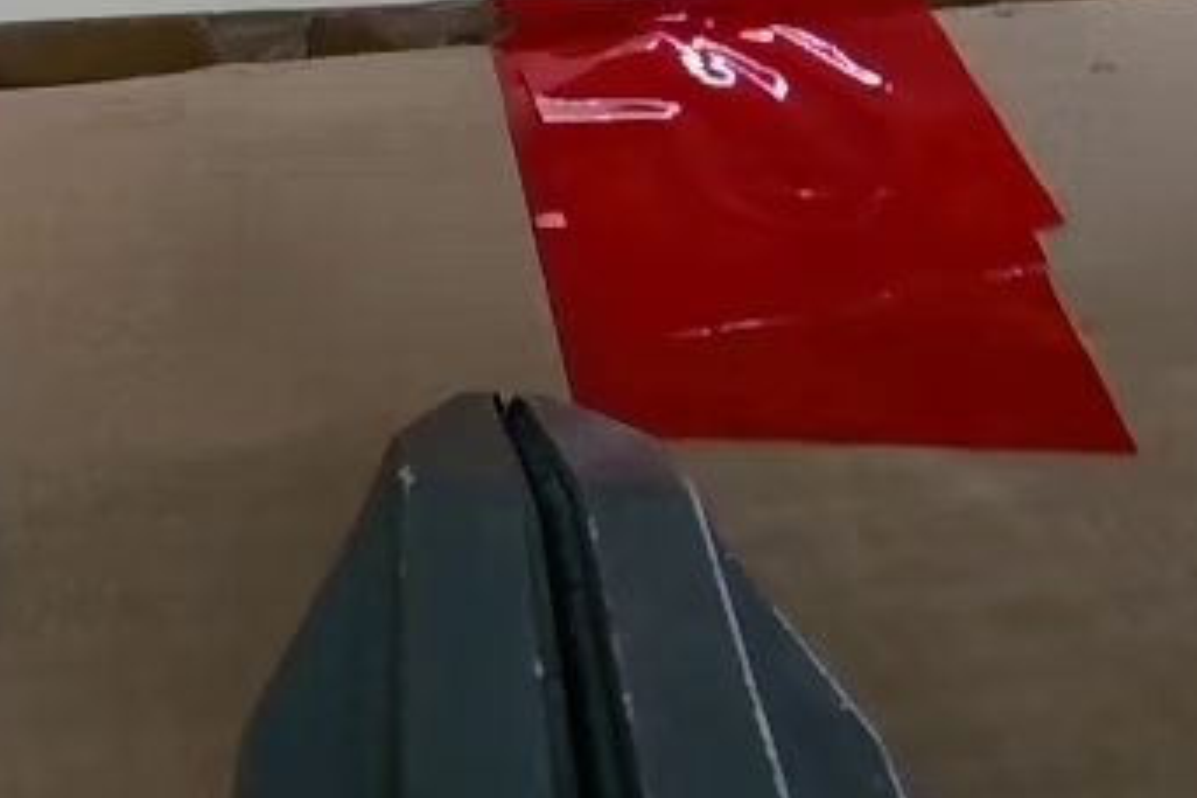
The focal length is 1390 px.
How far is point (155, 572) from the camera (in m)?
0.099
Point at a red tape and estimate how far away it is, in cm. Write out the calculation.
Location: (785, 204)
Edges: (542, 246), (1051, 200)
Size in the image = √((1051 - 542)² + (246 - 200)²) = 511 px
True size ≈ 4.6 cm
Depth = focal length · true size / size in the image = 1390 · 4.6 / 511 = 12.5 cm
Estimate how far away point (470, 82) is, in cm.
13.2
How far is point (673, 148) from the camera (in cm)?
12.7
